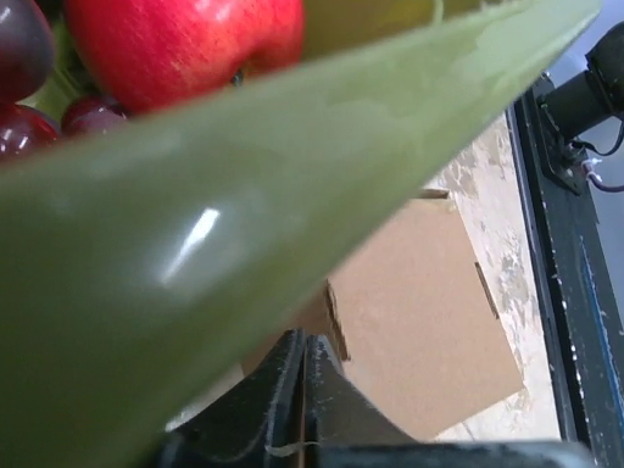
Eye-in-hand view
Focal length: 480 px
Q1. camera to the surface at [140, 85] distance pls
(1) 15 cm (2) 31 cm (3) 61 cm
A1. (1)

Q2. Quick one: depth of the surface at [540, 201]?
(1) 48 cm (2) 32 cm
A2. (1)

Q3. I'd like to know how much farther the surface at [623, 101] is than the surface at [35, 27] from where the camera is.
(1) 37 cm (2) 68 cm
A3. (1)

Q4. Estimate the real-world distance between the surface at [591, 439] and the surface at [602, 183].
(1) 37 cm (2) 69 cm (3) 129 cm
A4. (1)

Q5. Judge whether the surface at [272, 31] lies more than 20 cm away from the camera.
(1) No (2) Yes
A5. (1)

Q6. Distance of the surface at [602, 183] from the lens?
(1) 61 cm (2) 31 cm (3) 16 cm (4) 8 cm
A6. (1)

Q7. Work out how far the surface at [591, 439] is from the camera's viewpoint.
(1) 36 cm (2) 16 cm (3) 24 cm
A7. (1)

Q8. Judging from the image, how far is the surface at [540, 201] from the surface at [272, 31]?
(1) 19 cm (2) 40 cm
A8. (2)

